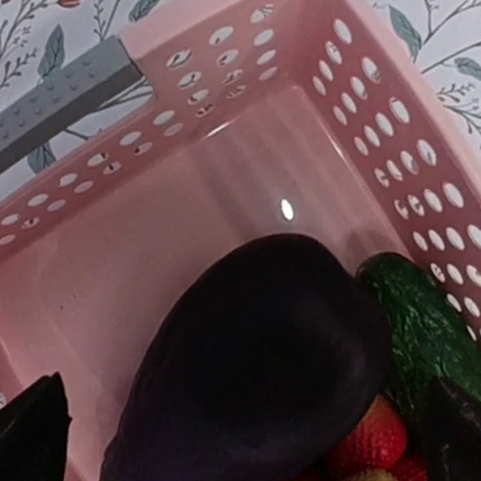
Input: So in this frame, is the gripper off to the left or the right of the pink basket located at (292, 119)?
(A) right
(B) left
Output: (B)
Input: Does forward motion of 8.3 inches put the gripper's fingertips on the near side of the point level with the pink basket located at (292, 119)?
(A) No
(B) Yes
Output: (A)
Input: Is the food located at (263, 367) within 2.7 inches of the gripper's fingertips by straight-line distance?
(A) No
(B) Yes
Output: (B)
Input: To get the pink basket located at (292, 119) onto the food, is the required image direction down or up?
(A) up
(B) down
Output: (B)
